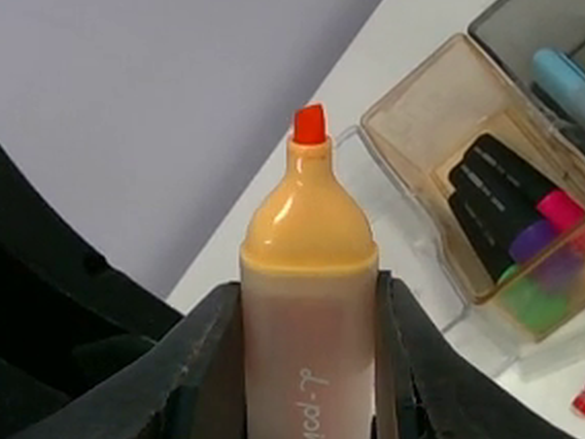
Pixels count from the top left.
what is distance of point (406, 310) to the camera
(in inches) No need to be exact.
That's 5 inches.
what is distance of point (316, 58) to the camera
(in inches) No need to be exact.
That's 25 inches.
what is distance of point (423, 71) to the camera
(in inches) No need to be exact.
That's 18 inches.
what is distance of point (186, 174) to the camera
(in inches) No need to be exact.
That's 25 inches.
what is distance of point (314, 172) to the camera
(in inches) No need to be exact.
That's 5 inches.
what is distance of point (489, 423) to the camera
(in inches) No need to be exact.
That's 3 inches.
